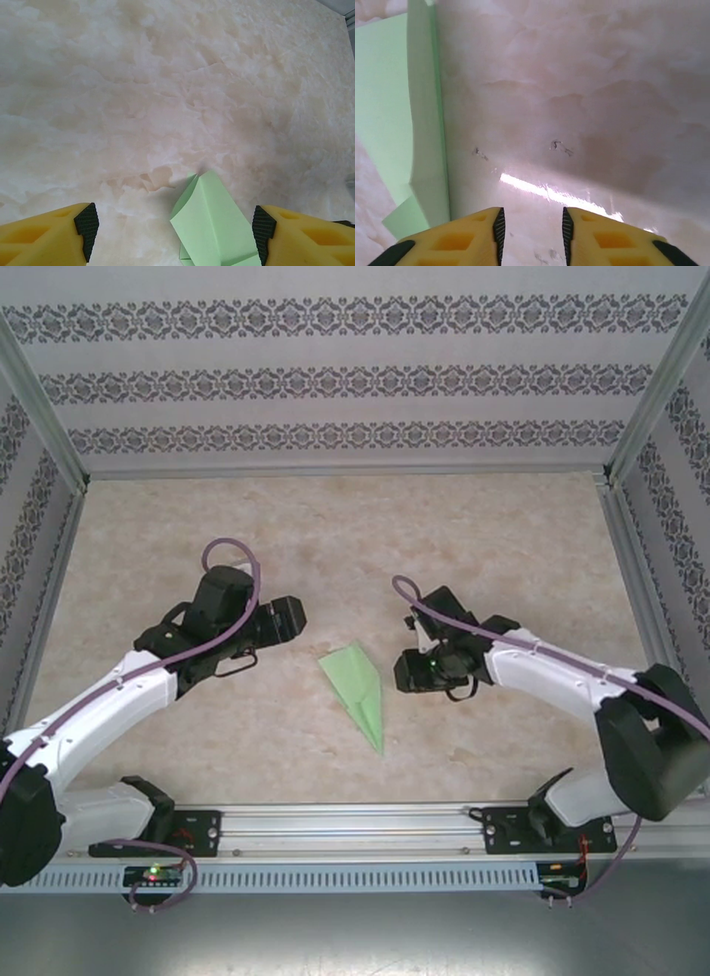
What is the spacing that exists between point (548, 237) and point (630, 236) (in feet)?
0.27

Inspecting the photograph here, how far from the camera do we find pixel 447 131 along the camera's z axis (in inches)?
5.83

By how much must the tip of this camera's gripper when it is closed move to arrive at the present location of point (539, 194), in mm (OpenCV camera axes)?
(4, 1, 41)

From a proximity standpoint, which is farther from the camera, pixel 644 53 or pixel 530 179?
pixel 530 179

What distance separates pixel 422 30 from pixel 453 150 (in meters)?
0.08

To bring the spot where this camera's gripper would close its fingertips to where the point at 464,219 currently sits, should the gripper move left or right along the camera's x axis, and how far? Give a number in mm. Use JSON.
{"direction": "left", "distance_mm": 25}

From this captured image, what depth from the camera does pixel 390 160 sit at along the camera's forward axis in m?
0.17

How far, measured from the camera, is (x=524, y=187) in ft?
0.45

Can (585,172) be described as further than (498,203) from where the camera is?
No

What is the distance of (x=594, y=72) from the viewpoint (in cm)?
11.3

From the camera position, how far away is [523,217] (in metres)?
0.14

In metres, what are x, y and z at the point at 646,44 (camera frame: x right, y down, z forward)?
(0.055, -0.044, 0.104)

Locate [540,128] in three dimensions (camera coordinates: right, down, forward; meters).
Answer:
(0.005, -0.004, 0.127)

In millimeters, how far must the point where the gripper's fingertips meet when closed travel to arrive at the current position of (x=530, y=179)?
43

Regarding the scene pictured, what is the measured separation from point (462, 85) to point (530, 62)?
0.155ft

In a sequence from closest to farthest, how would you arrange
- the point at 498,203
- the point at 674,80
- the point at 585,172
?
1. the point at 674,80
2. the point at 585,172
3. the point at 498,203

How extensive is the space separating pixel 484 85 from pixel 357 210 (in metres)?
0.17

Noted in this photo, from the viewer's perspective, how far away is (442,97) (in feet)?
0.47

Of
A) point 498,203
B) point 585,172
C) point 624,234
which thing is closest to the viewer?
point 624,234

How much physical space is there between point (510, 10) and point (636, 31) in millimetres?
68

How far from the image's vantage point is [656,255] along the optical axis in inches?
2.22

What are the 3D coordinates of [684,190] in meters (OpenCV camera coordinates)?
(0.077, 0.028, 0.110)

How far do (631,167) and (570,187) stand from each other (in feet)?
0.12

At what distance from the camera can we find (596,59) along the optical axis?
112 millimetres

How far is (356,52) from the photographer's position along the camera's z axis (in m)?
0.16

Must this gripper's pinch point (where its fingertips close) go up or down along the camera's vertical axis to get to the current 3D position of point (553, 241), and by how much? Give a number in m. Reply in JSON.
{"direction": "down", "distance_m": 0.032}

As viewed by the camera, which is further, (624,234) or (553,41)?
(553,41)
